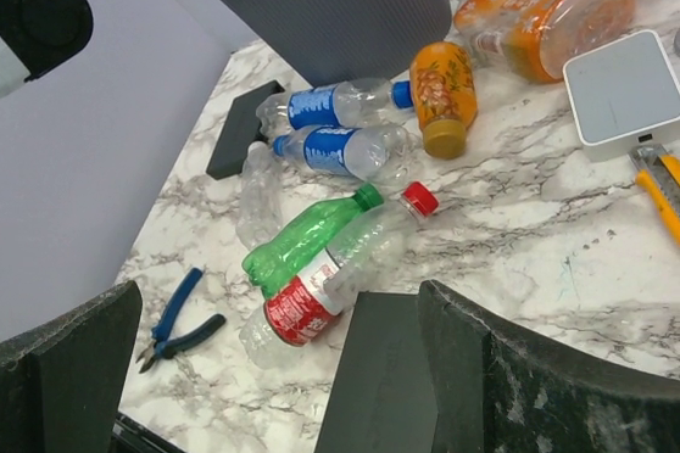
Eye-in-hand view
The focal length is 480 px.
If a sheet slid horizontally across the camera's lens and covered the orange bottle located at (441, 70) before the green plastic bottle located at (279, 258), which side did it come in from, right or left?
right
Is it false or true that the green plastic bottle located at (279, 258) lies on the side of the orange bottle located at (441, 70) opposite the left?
false
